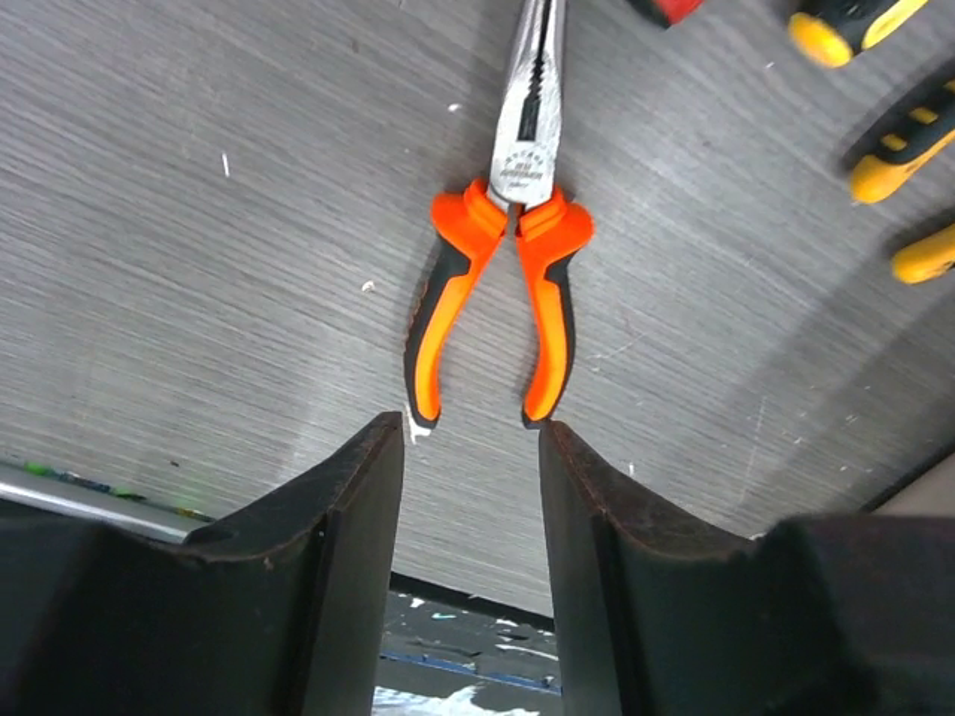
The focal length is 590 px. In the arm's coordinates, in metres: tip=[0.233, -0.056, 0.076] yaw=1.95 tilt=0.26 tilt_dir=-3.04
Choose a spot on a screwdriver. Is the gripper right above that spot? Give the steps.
Screwdriver: at (922, 133)
Going straight down, the gripper lands at: (460, 324)
Gap right in the image ≈ 0.128 m
Gap up in the image ≈ 0.060 m
Image right, in the arm's axes = (cos(yaw), sin(yaw)) = (cos(1.95), sin(1.95)) = (-0.370, 0.929)
Image up, in the arm's axes = (-sin(yaw), cos(yaw)) = (-0.929, -0.370)
Move = gap right × image right + gap up × image up = 0.128 × (-0.370, 0.929) + 0.060 × (-0.929, -0.370) = (-0.103, 0.097) m
Target = tip + move = (0.233, -0.056) + (-0.103, 0.097) = (0.130, 0.041) m
Length of the move = √((-0.103)² + 0.097²) = 0.141 m
Lined up (within 0.02 m)? 0.141 ≥ 0.02, so no
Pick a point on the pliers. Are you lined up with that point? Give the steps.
Pliers: at (555, 227)
Going straight down, the gripper lands at: (460, 324)
Gap right in the image ≈ 0.027 m
Gap up in the image ≈ 0.035 m
Image right, in the arm's axes = (cos(yaw), sin(yaw)) = (cos(1.95), sin(1.95)) = (-0.370, 0.929)
Image up, in the arm's axes = (-sin(yaw), cos(yaw)) = (-0.929, -0.370)
Move = gap right × image right + gap up × image up = 0.027 × (-0.370, 0.929) + 0.035 × (-0.929, -0.370) = (-0.043, 0.012) m
Target = tip + move = (0.233, -0.056) + (-0.043, 0.012) = (0.190, -0.044) m
Length of the move = √((-0.043)² + 0.012²) = 0.045 m
Lined up (within 0.02 m)? 0.045 ≥ 0.02, so no
